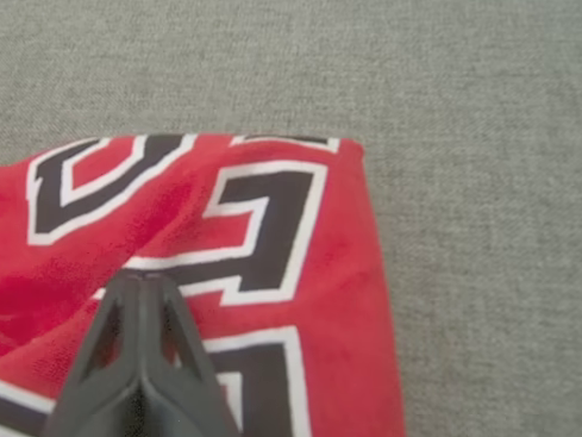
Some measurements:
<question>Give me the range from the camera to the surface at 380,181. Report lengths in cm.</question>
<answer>That's 12.8 cm.</answer>
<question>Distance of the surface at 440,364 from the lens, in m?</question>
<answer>The depth is 0.103 m.</answer>
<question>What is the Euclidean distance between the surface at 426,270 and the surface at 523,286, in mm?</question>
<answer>approx 16 mm</answer>
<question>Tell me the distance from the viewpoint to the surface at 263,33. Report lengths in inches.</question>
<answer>Its depth is about 6.5 in.</answer>
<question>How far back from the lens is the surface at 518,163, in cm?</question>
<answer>Roughly 13.1 cm from the viewpoint.</answer>
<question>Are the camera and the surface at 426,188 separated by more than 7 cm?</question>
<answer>Yes.</answer>
